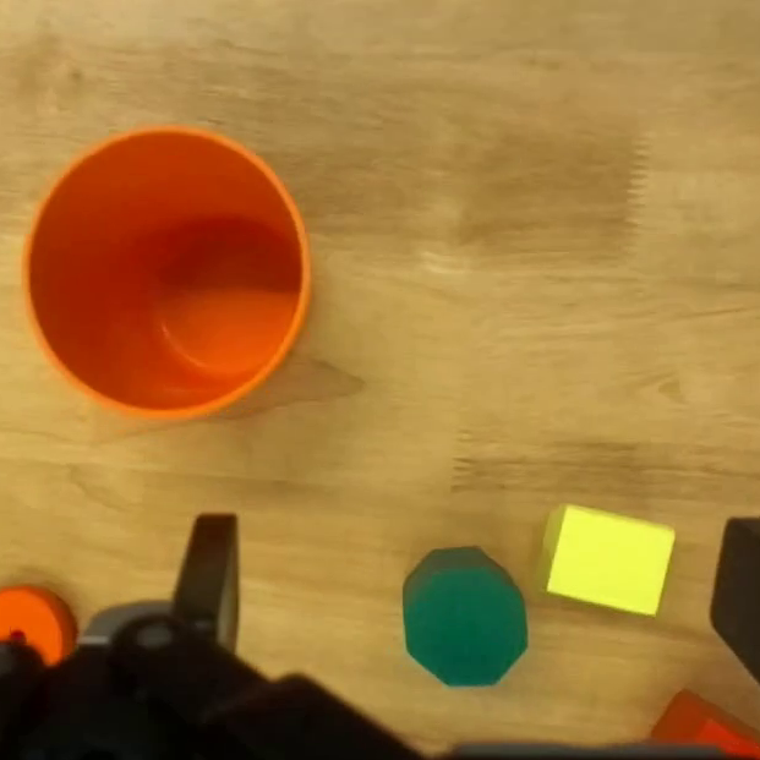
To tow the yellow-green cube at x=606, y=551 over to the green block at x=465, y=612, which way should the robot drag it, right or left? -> left
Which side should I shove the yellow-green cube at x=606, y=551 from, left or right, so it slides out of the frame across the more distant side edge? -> right
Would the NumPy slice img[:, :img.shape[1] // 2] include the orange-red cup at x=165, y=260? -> yes
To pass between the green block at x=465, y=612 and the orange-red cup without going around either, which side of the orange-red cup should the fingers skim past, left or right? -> right
